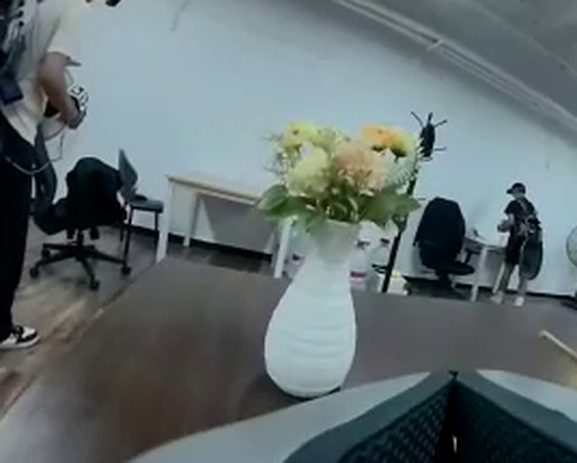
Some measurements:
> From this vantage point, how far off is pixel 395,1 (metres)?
2.87 m.
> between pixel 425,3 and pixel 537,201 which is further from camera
Pixel 537,201.
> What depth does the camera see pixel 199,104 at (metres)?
3.21 m.
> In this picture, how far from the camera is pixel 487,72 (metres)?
2.85 m.
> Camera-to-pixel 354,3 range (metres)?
2.72 m.
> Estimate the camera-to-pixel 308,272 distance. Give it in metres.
0.35 m.
